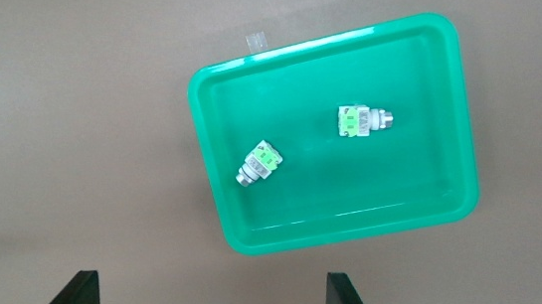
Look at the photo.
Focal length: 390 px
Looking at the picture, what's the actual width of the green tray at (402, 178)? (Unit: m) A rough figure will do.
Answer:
Roughly 0.33 metres.
